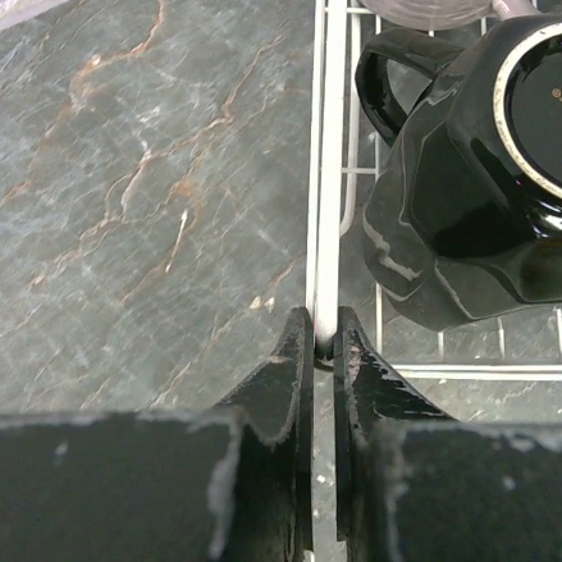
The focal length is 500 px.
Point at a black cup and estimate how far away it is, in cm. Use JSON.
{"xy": [549, 151], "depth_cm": 11.2}
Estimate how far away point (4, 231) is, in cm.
25.8
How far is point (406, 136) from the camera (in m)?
0.147
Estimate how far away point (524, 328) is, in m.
0.259
